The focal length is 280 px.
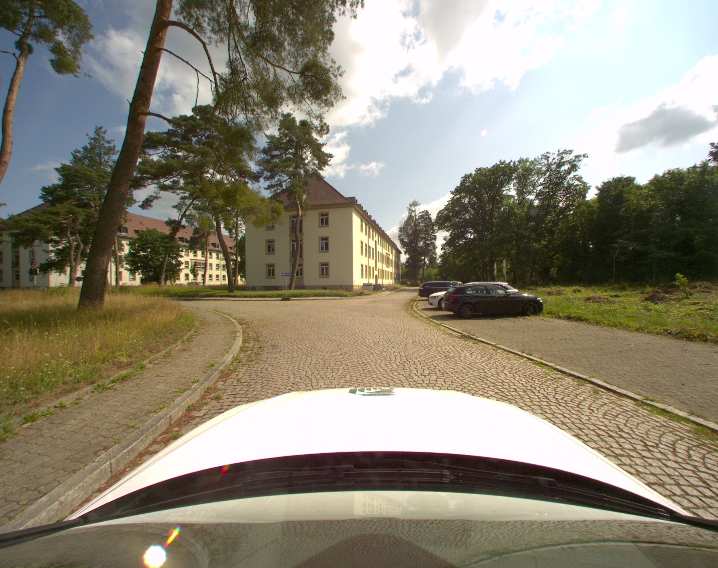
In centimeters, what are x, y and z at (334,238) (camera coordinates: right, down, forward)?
(-342, -624, 3882)

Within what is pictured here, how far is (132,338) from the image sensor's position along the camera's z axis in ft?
19.6

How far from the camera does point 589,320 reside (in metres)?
9.80

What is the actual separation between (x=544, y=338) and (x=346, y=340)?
543 cm

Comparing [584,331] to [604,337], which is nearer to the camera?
[604,337]

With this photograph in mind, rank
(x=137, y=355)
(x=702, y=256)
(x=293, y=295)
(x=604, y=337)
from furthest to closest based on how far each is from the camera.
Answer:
(x=702, y=256), (x=293, y=295), (x=604, y=337), (x=137, y=355)

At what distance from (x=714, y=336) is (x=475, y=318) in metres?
6.20

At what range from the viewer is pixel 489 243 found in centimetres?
4464

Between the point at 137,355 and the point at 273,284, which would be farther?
the point at 273,284

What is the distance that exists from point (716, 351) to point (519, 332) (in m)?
3.73

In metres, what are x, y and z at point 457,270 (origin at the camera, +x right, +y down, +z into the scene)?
(19.77, -2.65, 55.26)

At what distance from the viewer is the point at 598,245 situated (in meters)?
54.1

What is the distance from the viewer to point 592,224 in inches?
2038

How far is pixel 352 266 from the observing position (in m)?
38.3

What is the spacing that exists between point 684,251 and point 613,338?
50786 millimetres

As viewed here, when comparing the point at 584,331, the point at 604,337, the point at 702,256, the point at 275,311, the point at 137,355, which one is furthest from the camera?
the point at 702,256

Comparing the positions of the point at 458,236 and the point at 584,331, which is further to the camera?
the point at 458,236

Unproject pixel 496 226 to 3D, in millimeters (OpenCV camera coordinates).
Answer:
(27192, -11187, 54326)

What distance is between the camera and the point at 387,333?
26.1 ft

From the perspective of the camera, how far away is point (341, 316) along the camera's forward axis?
1231 centimetres

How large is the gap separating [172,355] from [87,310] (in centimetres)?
564

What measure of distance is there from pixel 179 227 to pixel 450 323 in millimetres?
34120

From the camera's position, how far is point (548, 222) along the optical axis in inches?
1948
